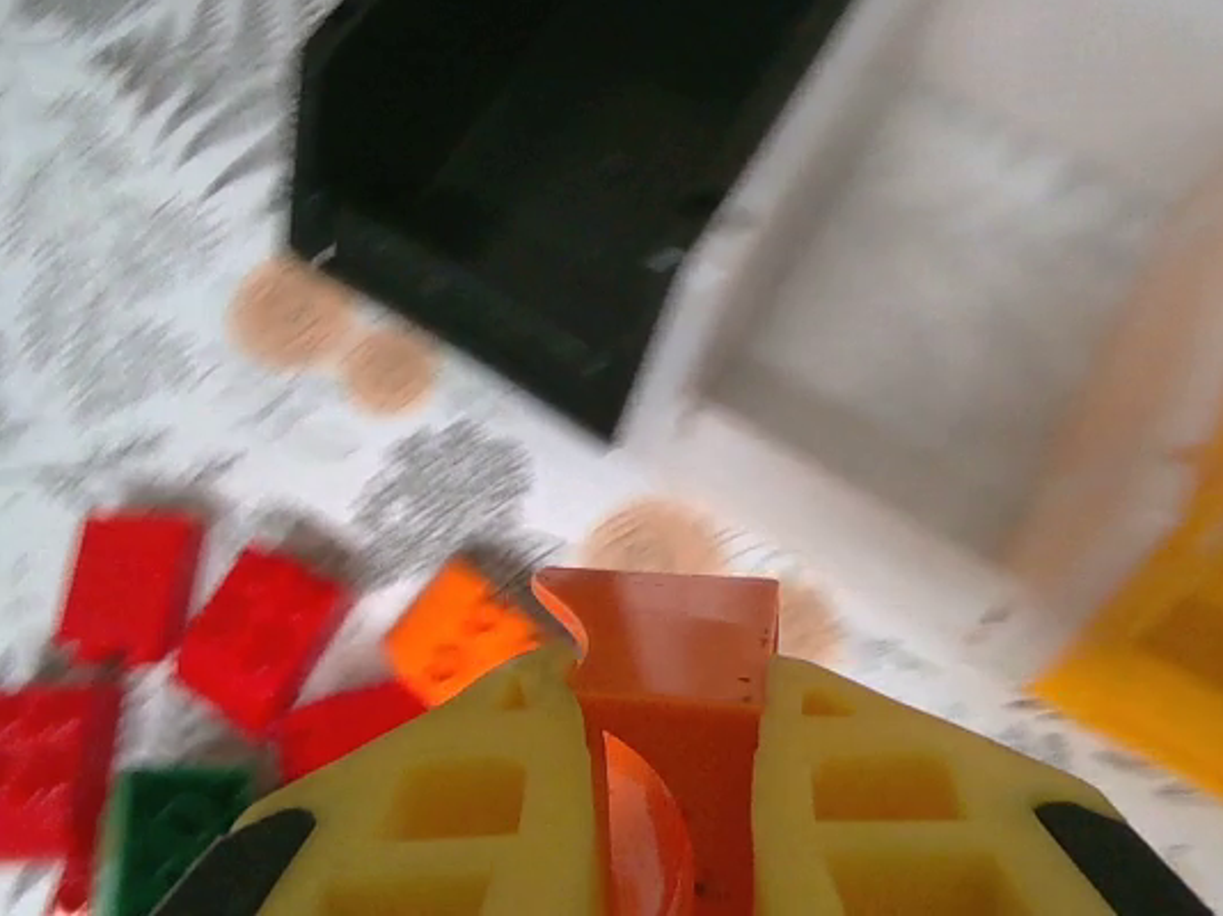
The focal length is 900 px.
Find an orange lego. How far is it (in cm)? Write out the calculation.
Position in the image: (459, 630)
Edges: (410, 687), (499, 598)
Apparent size = sqrt((499 - 410)^2 + (687 - 598)^2) = 126 px
Actual size ≈ 3.3 cm
Distance from the camera = focal length * actual size / apparent size = 900 * 3.3 / 126 = 23.6 cm
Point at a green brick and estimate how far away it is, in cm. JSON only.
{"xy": [168, 814], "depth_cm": 22.1}
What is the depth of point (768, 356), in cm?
28.4
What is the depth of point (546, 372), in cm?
24.6
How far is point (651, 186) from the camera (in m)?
0.303
